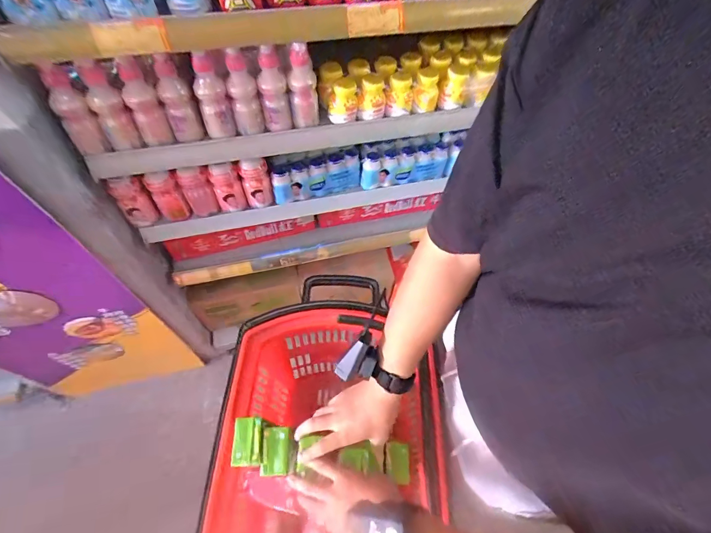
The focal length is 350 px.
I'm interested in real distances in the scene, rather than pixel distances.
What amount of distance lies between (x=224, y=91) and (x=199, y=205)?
0.271 metres

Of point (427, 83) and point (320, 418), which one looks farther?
point (427, 83)

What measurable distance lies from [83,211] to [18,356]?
613mm

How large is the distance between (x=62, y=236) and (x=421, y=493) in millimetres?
789

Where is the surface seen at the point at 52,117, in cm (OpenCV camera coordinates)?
(-46.3, -22.8, 54.1)

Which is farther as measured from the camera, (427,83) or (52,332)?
(52,332)

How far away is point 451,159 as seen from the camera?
89.7 cm

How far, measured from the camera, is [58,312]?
854mm

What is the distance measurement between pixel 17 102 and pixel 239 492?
65.3 cm

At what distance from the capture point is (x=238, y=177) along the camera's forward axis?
743 mm

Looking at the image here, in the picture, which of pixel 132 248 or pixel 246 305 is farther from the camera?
pixel 246 305

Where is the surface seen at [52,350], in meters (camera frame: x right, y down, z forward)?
(-0.832, 0.229, 0.970)

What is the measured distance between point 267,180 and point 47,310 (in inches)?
24.16

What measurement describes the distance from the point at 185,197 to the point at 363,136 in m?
0.395

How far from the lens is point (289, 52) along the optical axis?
574mm

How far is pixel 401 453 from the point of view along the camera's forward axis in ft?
2.011

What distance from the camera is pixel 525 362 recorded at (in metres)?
0.298

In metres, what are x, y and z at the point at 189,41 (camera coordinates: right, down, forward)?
(-0.234, -0.318, 0.500)

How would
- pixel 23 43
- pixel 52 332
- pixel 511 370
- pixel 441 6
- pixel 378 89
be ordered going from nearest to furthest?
pixel 511 370 < pixel 23 43 < pixel 441 6 < pixel 378 89 < pixel 52 332

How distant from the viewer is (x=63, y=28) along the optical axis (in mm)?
445

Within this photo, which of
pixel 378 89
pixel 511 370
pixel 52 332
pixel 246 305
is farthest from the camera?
pixel 246 305

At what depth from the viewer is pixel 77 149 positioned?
587 millimetres

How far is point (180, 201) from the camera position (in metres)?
0.750
